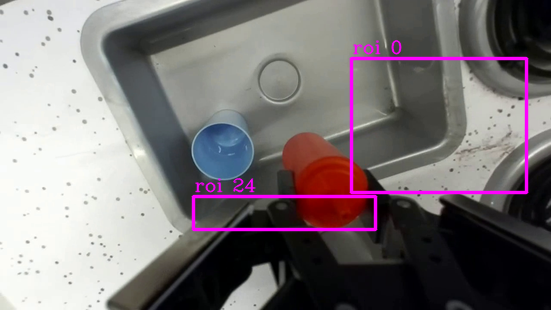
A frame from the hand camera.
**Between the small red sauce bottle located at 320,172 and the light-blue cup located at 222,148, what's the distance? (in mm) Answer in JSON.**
{"value_mm": 161}

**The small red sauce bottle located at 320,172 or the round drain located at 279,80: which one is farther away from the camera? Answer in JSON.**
{"value": "round drain"}

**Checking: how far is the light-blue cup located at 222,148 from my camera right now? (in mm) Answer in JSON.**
{"value_mm": 287}

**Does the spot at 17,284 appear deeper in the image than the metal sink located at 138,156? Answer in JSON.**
{"value": true}

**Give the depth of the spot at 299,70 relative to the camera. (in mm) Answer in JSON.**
{"value_mm": 293}

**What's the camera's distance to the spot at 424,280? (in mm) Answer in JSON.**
{"value_mm": 78}

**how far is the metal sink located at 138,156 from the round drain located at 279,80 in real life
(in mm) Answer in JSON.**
{"value_mm": 141}

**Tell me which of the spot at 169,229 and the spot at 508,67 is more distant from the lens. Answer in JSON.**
{"value": "spot at 169,229"}

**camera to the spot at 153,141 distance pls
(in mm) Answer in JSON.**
{"value_mm": 245}

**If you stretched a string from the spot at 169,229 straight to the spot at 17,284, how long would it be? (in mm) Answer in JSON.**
{"value_mm": 146}

